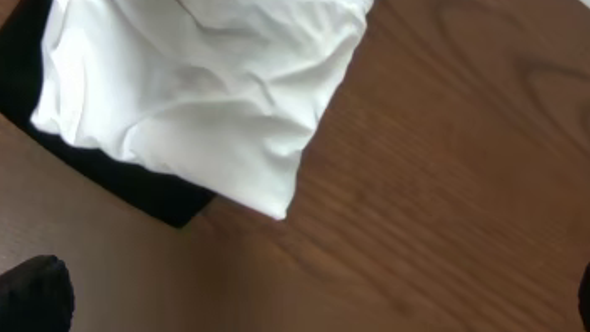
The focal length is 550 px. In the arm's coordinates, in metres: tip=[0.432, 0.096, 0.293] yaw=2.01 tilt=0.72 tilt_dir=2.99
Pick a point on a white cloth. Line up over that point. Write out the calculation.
White cloth: pixel (203, 31)
Where the gripper would land: (129, 188)
Offset right in the picture ≈ 0.029 m
Offset up in the picture ≈ 0.096 m
Picture right, in the arm's axes = (cos(yaw), sin(yaw)) = (cos(2.01), sin(2.01)) = (-0.425, 0.905)
Picture up, in the arm's axes = (-sin(yaw), cos(yaw)) = (-0.905, -0.425)
Move = offset right · picture right + offset up · picture up = 0.029 · (-0.425, 0.905) + 0.096 · (-0.905, -0.425) = (-0.099, -0.015) m
Target = tip + move = (0.432, 0.096) + (-0.099, -0.015) = (0.333, 0.081) m
Distance to move = √((-0.099)² + (-0.015)²) = 0.100 m
Lined up already (within 0.02 m)? 0.100 ≥ 0.02, so no
